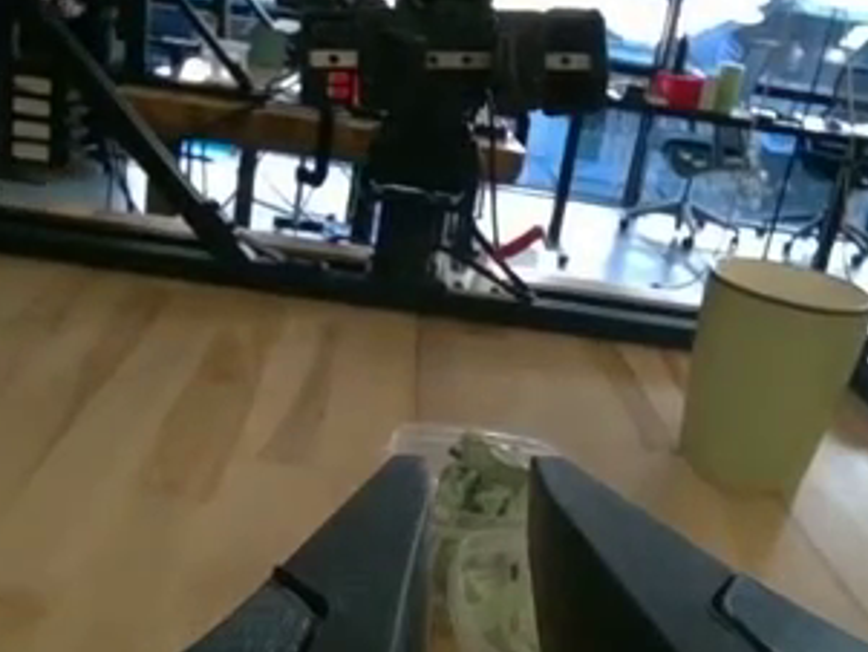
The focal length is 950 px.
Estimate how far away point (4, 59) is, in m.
0.735
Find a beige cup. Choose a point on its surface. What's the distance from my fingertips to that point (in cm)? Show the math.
Where the fingertips would meet: pixel (500, 506), depth ≈ 10.9 cm
Beige cup: pixel (780, 373), depth ≈ 51.9 cm
Ahead = object depth − fingertip depth = 51.9 − 10.9 = 41.0 cm
Right of the fingertips ≈ 19.4 cm
Down from the fingertips ≈ -0.3 cm
Distance = √(ahead² + right² + down²) = √(41.0² + 19.4² + (-0.3)²) = 45.4 cm
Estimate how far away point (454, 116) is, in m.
0.582
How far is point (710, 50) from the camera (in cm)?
417.5
